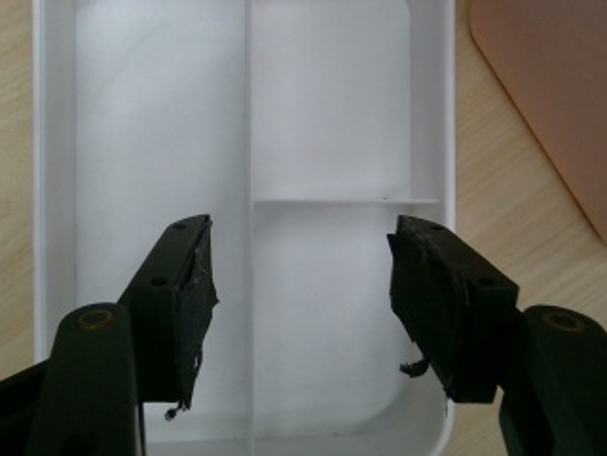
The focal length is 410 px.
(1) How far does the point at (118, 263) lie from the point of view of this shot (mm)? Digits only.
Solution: 172
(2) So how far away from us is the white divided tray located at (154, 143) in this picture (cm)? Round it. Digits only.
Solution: 17
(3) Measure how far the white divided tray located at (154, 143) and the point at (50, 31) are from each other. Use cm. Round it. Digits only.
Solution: 6
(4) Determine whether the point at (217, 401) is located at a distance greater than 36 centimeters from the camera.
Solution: nope
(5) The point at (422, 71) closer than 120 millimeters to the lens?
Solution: nope
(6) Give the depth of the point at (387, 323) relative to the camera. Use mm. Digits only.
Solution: 192
